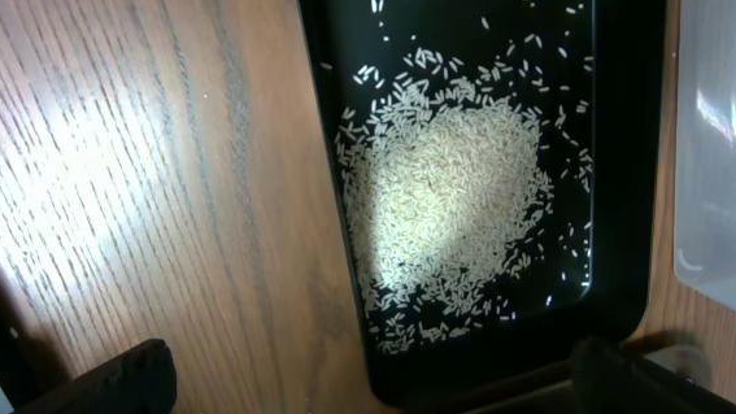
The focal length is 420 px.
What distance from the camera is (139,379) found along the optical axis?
3.34 inches

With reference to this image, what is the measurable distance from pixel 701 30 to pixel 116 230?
0.360 m

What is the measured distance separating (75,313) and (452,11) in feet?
0.877

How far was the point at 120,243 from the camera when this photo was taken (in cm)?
22.8

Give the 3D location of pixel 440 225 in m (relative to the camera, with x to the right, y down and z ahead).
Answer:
(0.045, 0.011, 0.264)

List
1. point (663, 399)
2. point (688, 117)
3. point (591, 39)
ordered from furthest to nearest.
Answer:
point (688, 117) → point (591, 39) → point (663, 399)

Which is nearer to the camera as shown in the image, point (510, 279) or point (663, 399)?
point (663, 399)

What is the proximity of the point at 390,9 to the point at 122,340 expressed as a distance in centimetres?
23.9

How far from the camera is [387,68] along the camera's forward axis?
9.09 inches

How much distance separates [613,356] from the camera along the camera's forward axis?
0.078m

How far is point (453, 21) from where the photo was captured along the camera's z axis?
23.2 centimetres

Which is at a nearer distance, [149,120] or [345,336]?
[149,120]

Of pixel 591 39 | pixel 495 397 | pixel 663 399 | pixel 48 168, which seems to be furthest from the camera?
pixel 495 397

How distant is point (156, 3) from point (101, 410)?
0.633 ft

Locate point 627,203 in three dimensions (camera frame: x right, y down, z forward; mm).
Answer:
(165, -2, 266)

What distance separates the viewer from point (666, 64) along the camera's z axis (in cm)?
27.1

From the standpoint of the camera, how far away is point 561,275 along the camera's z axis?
0.296 metres

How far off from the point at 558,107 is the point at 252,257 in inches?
8.16

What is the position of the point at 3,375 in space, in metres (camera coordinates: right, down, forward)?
(-0.185, 0.086, 0.212)

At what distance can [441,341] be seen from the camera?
0.950 ft

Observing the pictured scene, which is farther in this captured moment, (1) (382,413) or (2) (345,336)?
(1) (382,413)

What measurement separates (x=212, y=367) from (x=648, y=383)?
25.0 cm

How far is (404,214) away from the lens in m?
0.256
